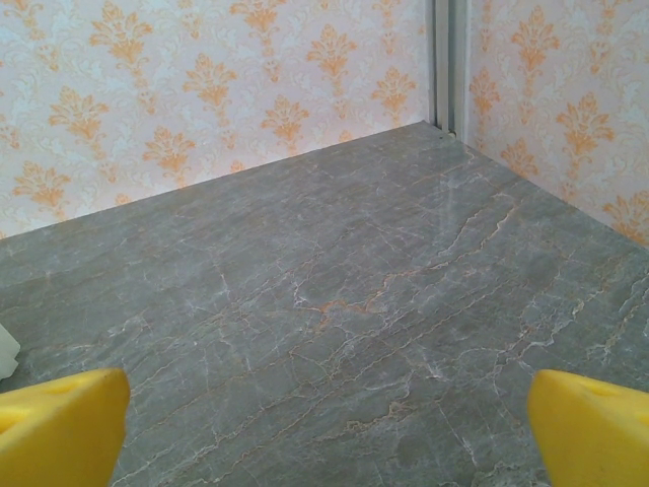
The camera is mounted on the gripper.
(1) Quick one: depth of the point at 607,314?
A. 22.0 cm
B. 61.0 cm
C. 36.6 cm
Solution: A.
(2) Say whether the point at 341,457 is located less than 8 cm from the camera that shot this.
A. Yes
B. No
Solution: B.
(3) How do the point at 578,321 and the point at 77,321 compare, which is closer to the camera?
A. the point at 578,321
B. the point at 77,321
Solution: A.
(4) From the viewpoint of this shot, is the point at 209,16 under 90 cm away?
A. Yes
B. No
Solution: A.
(5) Distance of the point at 147,251 from the lens?
A. 35.5 cm
B. 8.3 cm
C. 17.2 cm
D. 4.0 cm
Solution: A.
(6) Checking: how far is the point at 330,327 from my camera right now?
A. 13.8 cm
B. 7.7 cm
C. 24.6 cm
Solution: C.
(7) Determine the distance from the point at 578,321 to the point at 147,251.
A. 59.4 cm
B. 33.4 cm
Solution: B.
